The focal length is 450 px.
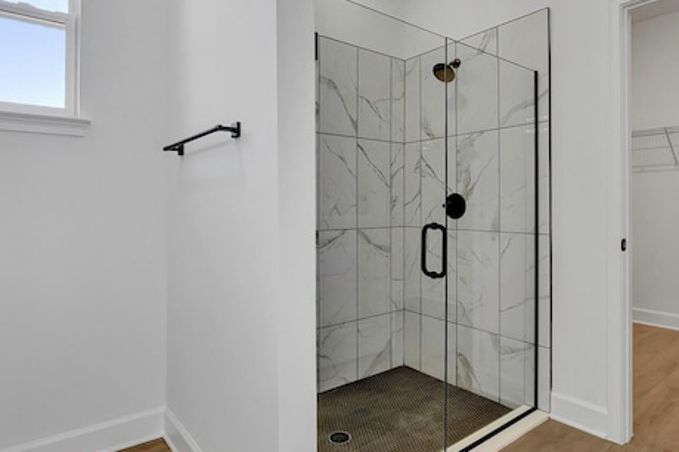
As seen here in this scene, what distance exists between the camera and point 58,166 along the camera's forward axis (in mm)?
2014

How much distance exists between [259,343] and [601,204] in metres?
1.71

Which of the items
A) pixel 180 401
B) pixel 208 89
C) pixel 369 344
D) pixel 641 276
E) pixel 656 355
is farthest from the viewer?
pixel 641 276

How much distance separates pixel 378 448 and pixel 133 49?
2.20 m

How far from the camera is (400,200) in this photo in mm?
2422

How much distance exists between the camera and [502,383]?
7.92ft

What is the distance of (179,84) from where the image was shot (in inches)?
83.5

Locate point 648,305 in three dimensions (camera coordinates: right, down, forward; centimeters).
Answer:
(275, 70, 396)

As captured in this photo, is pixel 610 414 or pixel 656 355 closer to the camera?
pixel 610 414

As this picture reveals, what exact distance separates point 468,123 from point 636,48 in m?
2.72

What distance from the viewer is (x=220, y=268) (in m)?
1.74

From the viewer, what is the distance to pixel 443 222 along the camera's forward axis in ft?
7.45

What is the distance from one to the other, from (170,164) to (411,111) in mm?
1268

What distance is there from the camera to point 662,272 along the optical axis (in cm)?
385

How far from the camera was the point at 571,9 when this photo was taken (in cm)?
218

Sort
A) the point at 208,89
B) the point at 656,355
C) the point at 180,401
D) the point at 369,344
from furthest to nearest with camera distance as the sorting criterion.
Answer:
the point at 656,355, the point at 369,344, the point at 180,401, the point at 208,89

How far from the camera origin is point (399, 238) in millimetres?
2470

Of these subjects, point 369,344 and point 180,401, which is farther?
point 369,344

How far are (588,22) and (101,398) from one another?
294cm

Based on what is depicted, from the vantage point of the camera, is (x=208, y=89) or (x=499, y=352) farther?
(x=499, y=352)

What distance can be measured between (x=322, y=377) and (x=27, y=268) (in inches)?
56.7

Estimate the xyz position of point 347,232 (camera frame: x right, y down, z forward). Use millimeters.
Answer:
(46, 30, 2365)

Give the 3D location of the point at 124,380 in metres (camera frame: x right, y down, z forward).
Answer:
(-1.02, 0.73, 2.24)
